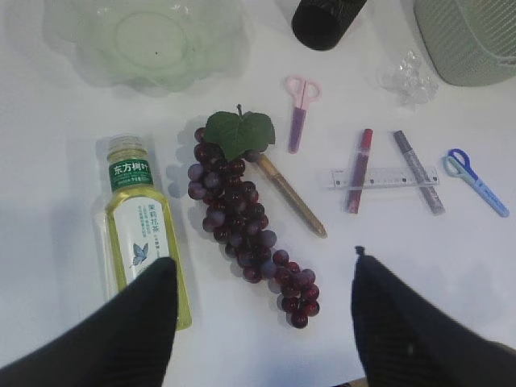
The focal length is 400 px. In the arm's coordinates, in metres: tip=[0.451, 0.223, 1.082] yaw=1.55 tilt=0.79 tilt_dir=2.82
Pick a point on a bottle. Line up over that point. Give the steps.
Bottle: at (140, 225)
Spot straight below the gripper: (168, 322)
Offset right in the picture ≈ -0.039 m
Offset up in the picture ≈ 0.082 m
Picture right, in the arm's axes = (cos(yaw), sin(yaw)) = (cos(1.55), sin(1.55)) = (0.021, 1.000)
Picture up, in the arm's axes = (-sin(yaw), cos(yaw)) = (-1.000, 0.021)
Move = offset right * picture right + offset up * picture up = -0.039 * (0.021, 1.000) + 0.082 * (-1.000, 0.021) = (-0.083, -0.037) m
New position = tip + move = (0.451, 0.223) + (-0.083, -0.037) = (0.368, 0.186) m
Length of the move = sqrt((-0.083)^2 + (-0.037)^2) = 0.091 m
Lined up to begin with (within 0.02 m)? 0.091 >= 0.02, so no
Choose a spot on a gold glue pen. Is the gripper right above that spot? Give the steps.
Gold glue pen: at (264, 163)
Spot straight below the gripper: (168, 322)
Offset right in the picture ≈ 0.096 m
Offset up in the picture ≈ 0.187 m
Picture right, in the arm's axes = (cos(yaw), sin(yaw)) = (cos(1.55), sin(1.55)) = (0.021, 1.000)
Picture up, in the arm's axes = (-sin(yaw), cos(yaw)) = (-1.000, 0.021)
Move = offset right * picture right + offset up * picture up = 0.096 * (0.021, 1.000) + 0.187 * (-1.000, 0.021) = (-0.185, 0.100) m
New position = tip + move = (0.451, 0.223) + (-0.185, 0.100) = (0.266, 0.323) m
Length of the move = sqrt((-0.185)^2 + 0.100^2) = 0.210 m
Lined up (within 0.02 m)? 0.210 >= 0.02, so no
